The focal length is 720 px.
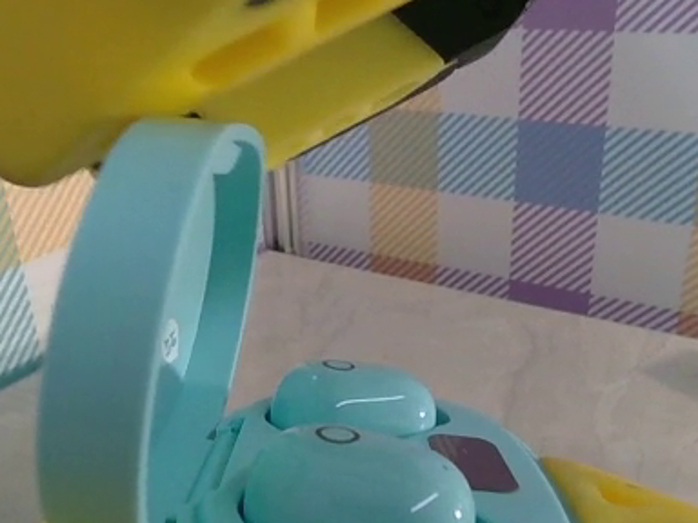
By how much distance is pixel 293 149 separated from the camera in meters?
0.12

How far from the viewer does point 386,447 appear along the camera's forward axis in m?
0.06

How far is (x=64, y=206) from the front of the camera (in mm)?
641

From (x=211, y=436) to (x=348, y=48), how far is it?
74 mm

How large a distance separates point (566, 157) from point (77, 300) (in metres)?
0.71

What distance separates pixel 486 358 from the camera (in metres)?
0.59

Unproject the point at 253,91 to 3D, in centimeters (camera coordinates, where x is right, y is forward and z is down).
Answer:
(-1.6, 12.2, -2.9)

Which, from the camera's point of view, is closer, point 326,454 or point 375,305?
point 326,454

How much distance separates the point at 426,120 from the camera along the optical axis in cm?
77.3

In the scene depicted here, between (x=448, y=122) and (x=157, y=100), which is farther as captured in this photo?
(x=448, y=122)

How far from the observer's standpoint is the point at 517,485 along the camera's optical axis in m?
0.07

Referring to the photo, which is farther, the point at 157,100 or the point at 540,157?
the point at 540,157

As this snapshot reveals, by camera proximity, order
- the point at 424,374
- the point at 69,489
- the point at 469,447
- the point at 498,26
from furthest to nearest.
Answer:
the point at 424,374 > the point at 498,26 > the point at 469,447 > the point at 69,489

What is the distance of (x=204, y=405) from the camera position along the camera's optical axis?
0.279 feet

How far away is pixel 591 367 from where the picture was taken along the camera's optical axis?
575 mm

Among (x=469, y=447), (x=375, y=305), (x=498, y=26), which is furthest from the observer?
(x=375, y=305)

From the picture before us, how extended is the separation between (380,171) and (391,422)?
0.76m

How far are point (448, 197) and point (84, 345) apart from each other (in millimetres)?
755

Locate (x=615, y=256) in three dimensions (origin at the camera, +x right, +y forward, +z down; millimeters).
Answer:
(269, 711, -5)

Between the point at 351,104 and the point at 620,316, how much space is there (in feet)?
2.20

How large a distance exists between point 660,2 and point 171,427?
2.173ft

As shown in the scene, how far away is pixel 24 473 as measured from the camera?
0.48m

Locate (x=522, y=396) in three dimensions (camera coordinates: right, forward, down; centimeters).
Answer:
(13.2, 53.9, 10.2)
